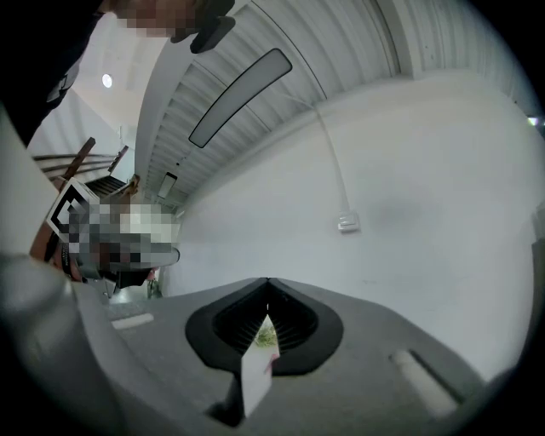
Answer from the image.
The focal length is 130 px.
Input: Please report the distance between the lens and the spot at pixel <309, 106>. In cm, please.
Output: The camera is 102 centimetres from the spot at pixel <309, 106>.
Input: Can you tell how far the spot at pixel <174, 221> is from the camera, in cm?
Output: Estimated at 306 centimetres.
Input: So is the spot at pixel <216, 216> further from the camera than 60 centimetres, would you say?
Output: yes
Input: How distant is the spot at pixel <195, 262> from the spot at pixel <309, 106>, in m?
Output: Roughly 2.14 metres in a straight line.
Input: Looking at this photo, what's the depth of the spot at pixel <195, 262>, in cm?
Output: The spot at pixel <195, 262> sits about 139 centimetres away.
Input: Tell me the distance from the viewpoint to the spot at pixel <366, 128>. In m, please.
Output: Depth: 0.61 metres.
